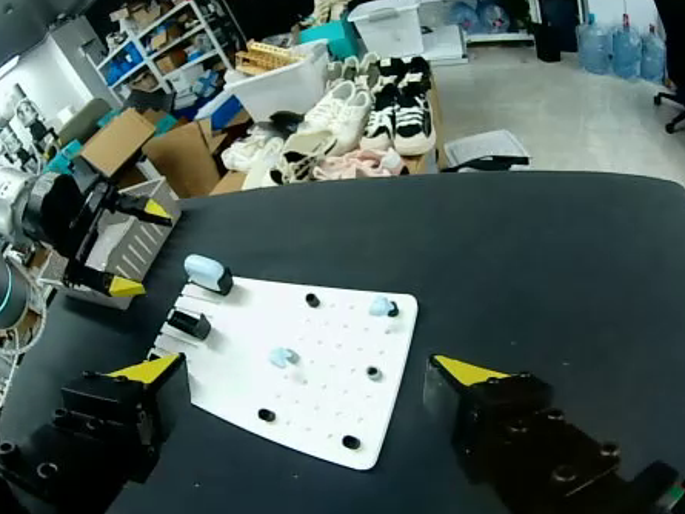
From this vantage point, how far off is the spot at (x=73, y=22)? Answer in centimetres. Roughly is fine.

249 cm

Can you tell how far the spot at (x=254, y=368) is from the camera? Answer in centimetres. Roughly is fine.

29 cm

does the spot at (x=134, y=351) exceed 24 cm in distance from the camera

yep

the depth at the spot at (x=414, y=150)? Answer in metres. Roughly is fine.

0.79 m

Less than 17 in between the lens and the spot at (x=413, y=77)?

nope

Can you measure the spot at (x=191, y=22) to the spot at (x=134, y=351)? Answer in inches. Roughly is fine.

148 in

